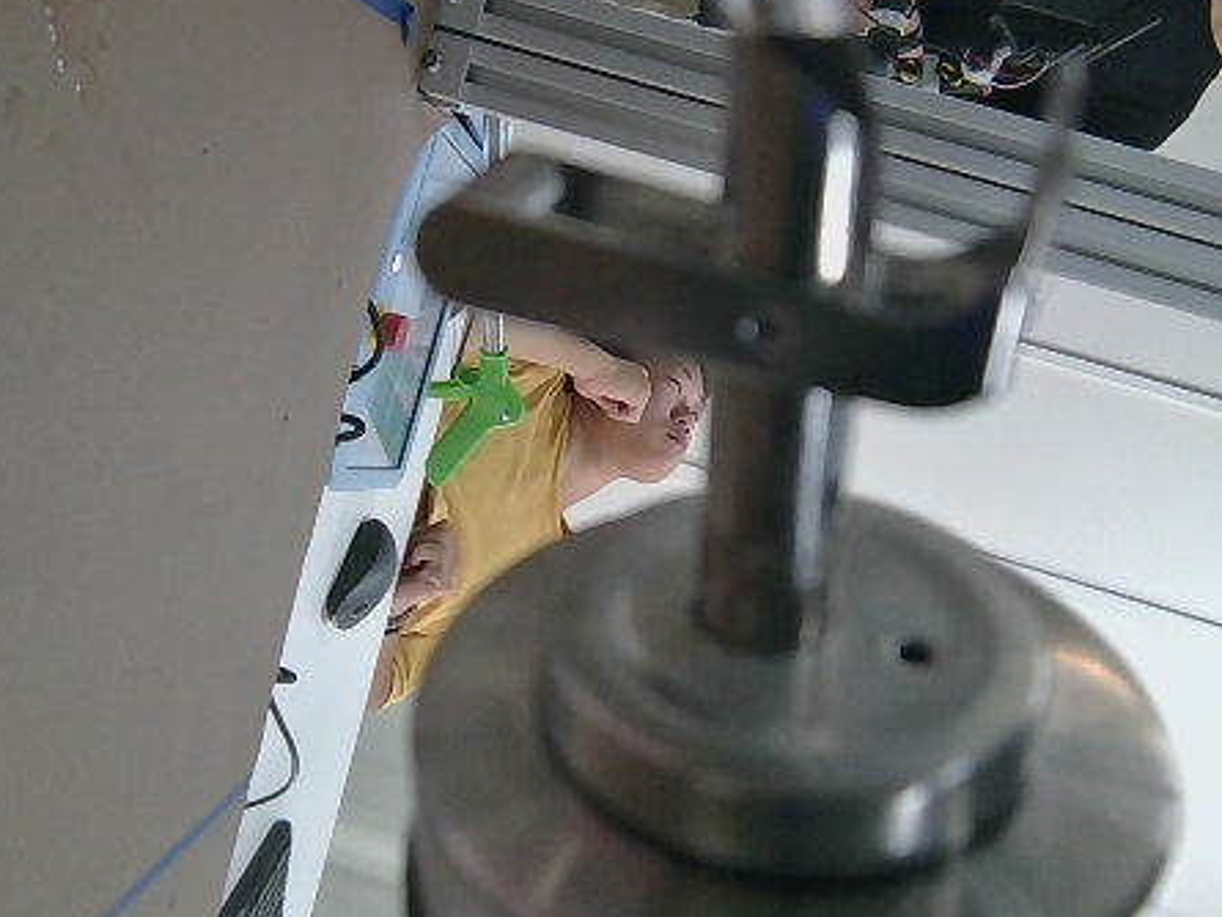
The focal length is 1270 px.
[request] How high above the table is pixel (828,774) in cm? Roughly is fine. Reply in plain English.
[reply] Its height is 21 cm.
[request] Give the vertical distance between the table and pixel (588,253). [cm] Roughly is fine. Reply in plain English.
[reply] It's 17 cm up.
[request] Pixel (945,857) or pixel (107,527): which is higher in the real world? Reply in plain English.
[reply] Pixel (945,857) is higher.
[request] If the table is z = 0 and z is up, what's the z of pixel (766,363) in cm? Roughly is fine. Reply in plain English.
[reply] It's 19 cm up.
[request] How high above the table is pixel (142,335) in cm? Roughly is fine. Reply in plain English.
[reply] It's 0 cm up.
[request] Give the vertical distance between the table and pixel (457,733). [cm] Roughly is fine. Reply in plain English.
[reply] Its height is 17 cm.
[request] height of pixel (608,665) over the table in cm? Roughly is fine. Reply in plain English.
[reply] It's 19 cm up.
